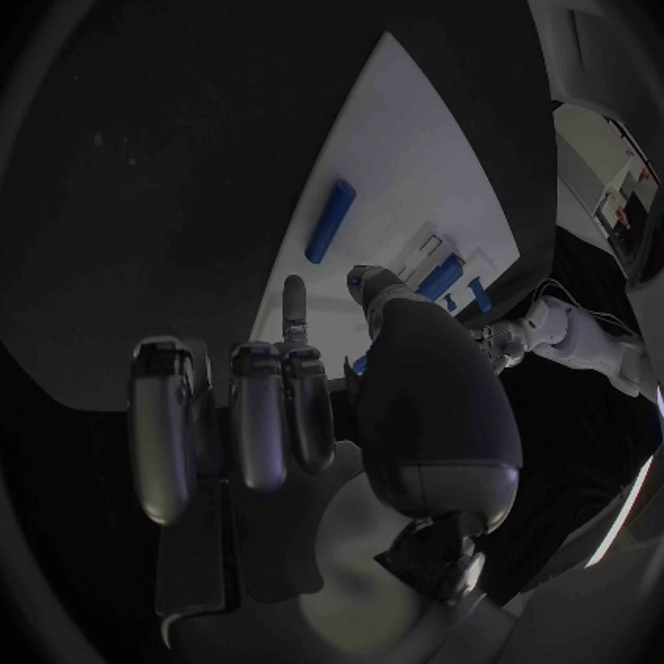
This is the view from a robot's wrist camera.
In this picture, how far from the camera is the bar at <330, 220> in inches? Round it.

5 inches.

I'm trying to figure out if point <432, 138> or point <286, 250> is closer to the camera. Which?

Point <432, 138>.

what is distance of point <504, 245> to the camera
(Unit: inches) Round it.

9 inches.

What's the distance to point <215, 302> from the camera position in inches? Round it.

7 inches.

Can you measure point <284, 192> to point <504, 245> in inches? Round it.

12 inches.

